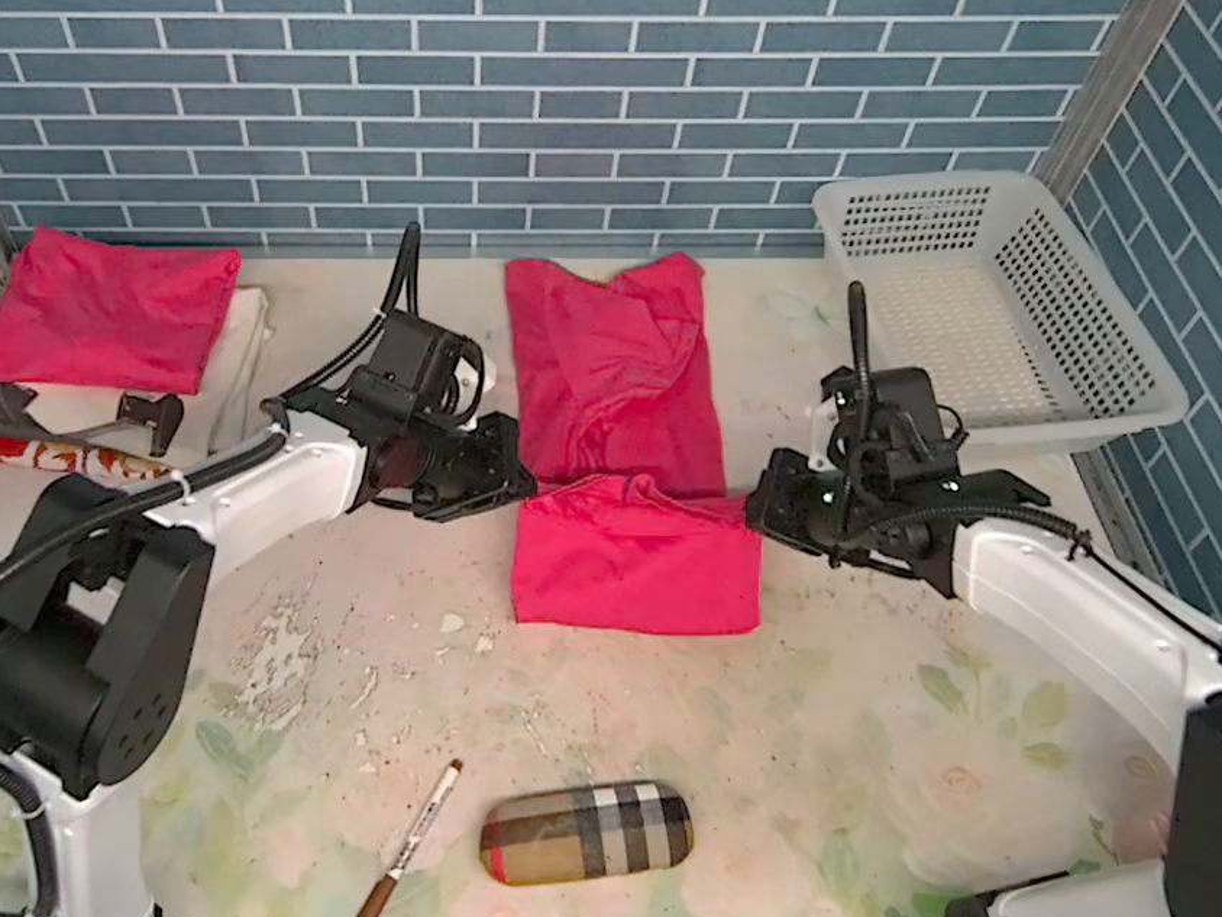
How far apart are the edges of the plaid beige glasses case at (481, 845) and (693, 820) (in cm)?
16.2
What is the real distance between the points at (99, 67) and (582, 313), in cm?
55.8
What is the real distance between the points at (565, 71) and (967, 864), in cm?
78.1
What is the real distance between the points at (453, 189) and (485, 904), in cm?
71.6
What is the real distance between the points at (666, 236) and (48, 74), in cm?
69.7
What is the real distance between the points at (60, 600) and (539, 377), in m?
0.630
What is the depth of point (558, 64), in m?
1.075
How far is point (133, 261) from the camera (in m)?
1.114
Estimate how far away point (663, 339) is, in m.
1.132
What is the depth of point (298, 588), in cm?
96.7
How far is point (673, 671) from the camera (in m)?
0.921
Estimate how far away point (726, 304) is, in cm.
121.9
